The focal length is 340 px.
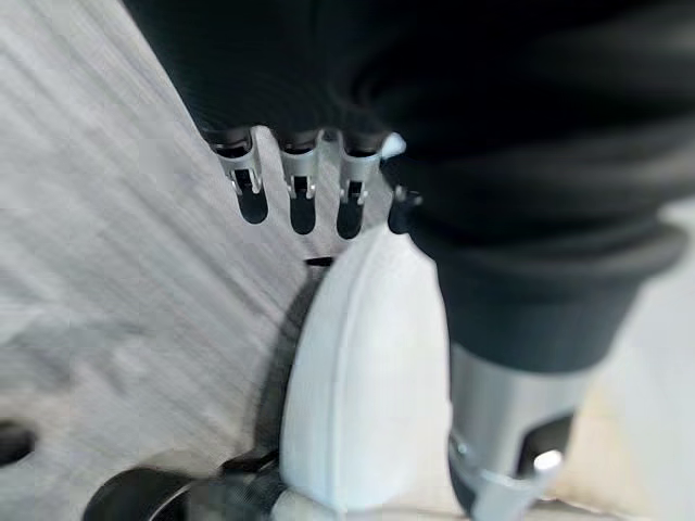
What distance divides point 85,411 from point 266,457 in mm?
333

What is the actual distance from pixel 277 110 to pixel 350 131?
2.5 cm

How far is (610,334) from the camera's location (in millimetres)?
64

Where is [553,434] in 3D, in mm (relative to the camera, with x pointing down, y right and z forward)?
(35, 44, 76)

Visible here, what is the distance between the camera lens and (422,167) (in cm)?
6.2

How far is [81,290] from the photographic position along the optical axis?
0.535 m

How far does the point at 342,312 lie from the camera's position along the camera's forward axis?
610 millimetres

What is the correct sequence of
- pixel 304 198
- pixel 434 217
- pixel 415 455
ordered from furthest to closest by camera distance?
pixel 415 455
pixel 304 198
pixel 434 217

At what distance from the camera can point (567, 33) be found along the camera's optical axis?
44mm

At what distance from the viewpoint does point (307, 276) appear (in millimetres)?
876

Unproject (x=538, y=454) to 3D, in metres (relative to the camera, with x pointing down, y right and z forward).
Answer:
(0.041, 0.042, 0.079)

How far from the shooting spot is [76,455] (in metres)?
0.496

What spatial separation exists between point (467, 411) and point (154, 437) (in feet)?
2.141

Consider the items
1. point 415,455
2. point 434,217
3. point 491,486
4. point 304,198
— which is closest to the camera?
point 434,217

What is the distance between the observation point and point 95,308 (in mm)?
543

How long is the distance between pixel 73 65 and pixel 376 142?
72.4 centimetres

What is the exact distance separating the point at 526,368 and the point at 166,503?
583mm

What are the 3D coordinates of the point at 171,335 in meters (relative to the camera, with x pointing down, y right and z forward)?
(0.102, -0.334, 0.619)

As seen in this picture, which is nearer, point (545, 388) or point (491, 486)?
point (545, 388)

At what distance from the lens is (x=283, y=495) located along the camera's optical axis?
584mm

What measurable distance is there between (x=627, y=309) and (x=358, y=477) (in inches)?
20.46

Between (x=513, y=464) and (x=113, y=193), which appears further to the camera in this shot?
(x=113, y=193)
